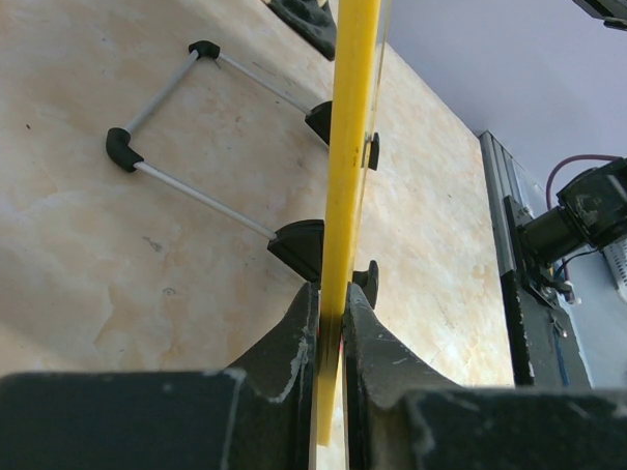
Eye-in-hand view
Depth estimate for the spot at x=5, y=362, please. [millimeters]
approximately 159mm

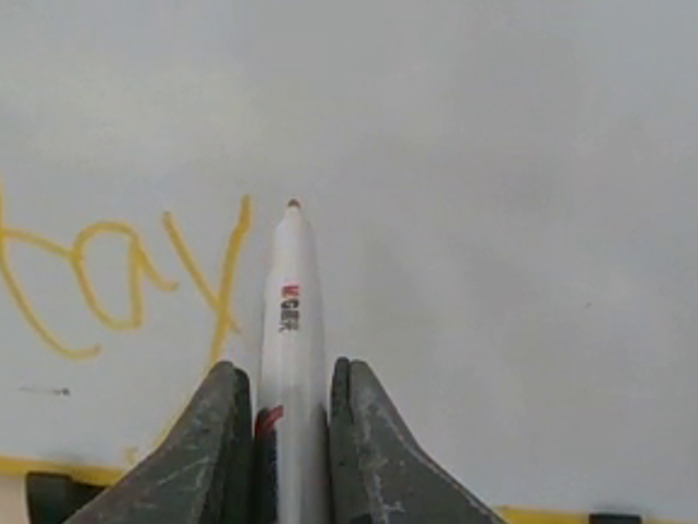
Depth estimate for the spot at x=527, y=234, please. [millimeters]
approximately 253mm

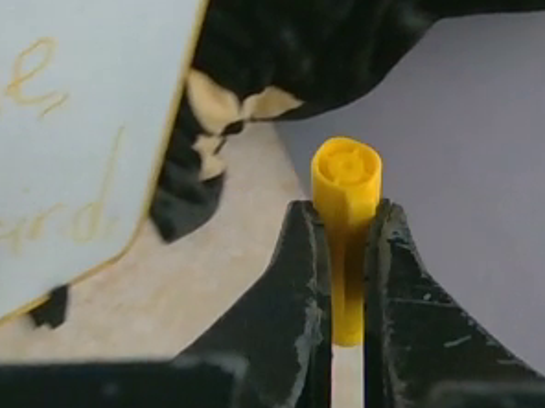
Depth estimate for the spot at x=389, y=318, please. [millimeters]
approximately 91mm

